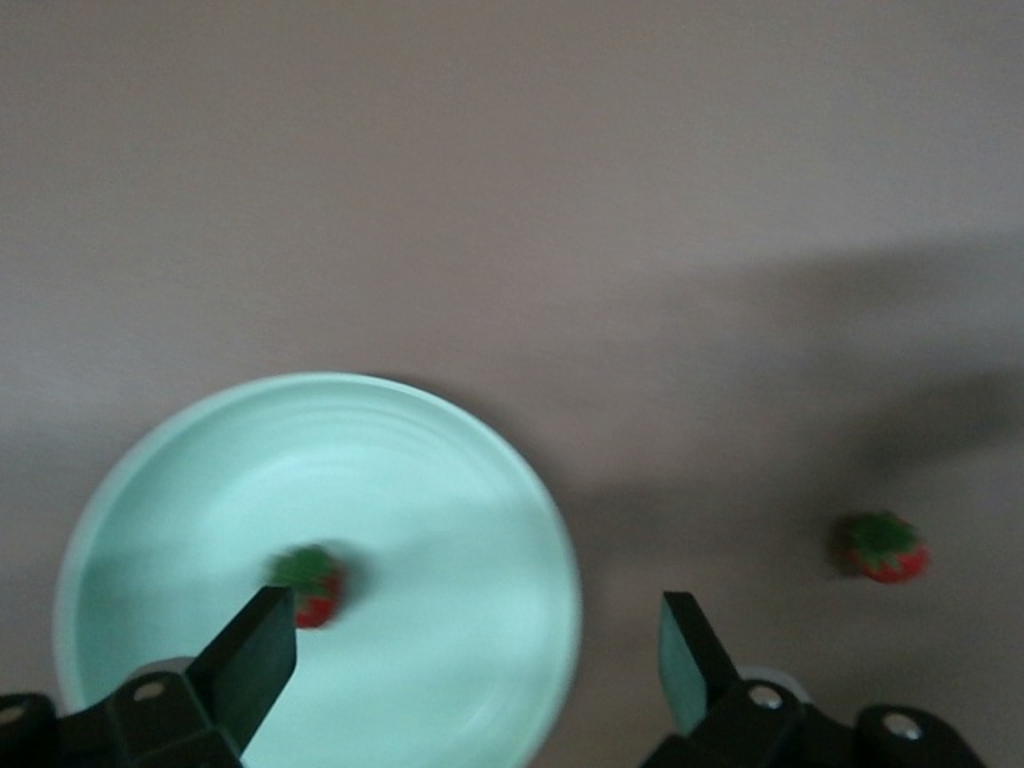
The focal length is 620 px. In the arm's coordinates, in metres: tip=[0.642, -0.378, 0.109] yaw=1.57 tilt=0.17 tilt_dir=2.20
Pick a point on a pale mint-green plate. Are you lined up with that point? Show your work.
Pale mint-green plate: at (432, 480)
Where the gripper would land: (461, 536)
Error right in the image ~ -0.012 m
Error up in the image ~ 0.025 m
Image right, in the arm's axes = (cos(yaw), sin(yaw)) = (cos(1.57), sin(1.57)) = (0.001, 1.000)
Image up, in the arm's axes = (-sin(yaw), cos(yaw)) = (-1.000, 0.001)
Move = error right * image right + error up * image up = -0.012 * (0.001, 1.000) + 0.025 * (-1.000, 0.001) = (-0.025, -0.012) m
Target = tip + move = (0.642, -0.378) + (-0.025, -0.012) = (0.617, -0.390) m
Length of the move = sqrt((-0.025)**2 + (-0.012)**2) = 0.028 m
Lined up (within 0.02 m)? 0.028 >= 0.02, so no
